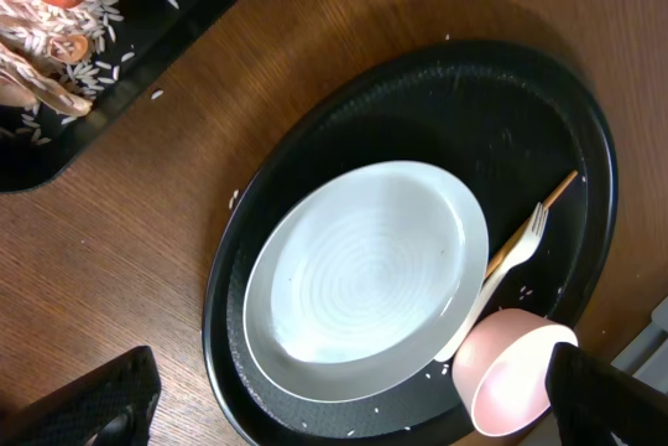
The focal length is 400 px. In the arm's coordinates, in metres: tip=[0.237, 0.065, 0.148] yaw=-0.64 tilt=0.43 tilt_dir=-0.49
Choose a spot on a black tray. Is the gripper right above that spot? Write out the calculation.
Black tray: pixel (471, 107)
Where the gripper would land: (246, 192)
Offset right in the picture ≈ 0.158 m
Offset up in the picture ≈ 0.036 m
Picture right, in the arm's axes = (cos(yaw), sin(yaw)) = (cos(-0.64), sin(-0.64)) = (0.802, -0.597)
Picture up, in the arm's axes = (-sin(yaw), cos(yaw)) = (0.597, 0.802)
Move = offset right × picture right + offset up × picture up = 0.158 × (0.802, -0.597) + 0.036 × (0.597, 0.802) = (0.148, -0.065) m
Target = tip + move = (0.237, 0.065) + (0.148, -0.065) = (0.385, 0.000) m
Distance to move = √(0.148² + (-0.065)²) = 0.162 m
Lined up (within 0.02 m)? 0.162 ≥ 0.02, so no
